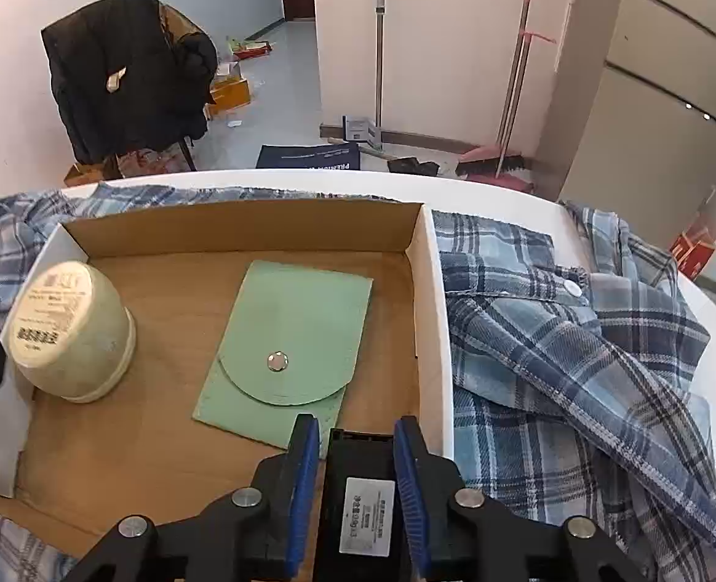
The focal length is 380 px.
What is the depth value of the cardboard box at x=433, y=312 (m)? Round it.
Its depth is about 0.16 metres.

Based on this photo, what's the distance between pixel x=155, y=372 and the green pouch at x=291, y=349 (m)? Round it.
~0.08 metres

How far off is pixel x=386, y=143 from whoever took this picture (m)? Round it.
Somewhere near 1.61 metres.

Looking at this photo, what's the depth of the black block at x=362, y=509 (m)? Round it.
Maybe 0.13 metres.

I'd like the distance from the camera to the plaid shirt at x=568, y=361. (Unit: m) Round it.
That's 0.16 metres.

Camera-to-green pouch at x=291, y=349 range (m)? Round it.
The camera is 0.18 metres from the green pouch at x=291, y=349.

